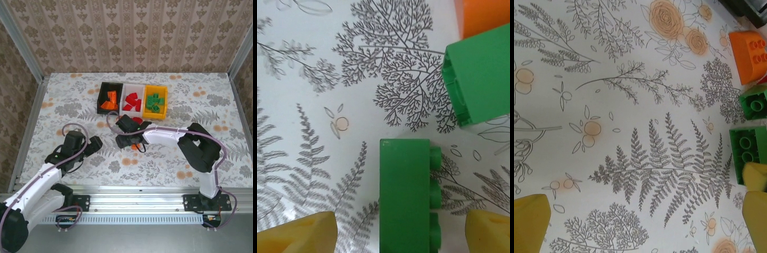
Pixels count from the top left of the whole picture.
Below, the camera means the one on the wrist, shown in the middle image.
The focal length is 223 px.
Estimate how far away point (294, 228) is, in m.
0.075
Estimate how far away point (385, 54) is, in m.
0.118
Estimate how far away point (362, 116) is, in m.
0.119
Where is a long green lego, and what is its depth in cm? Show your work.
Location: (408, 204)
Edge pixels: (379, 205), (441, 205)
Size in pixels = 441 - 379 = 62 px
True size: about 2.4 cm
Distance from the camera = focal length * true size / size in pixels = 223 * 2.4 / 62 = 8.6 cm
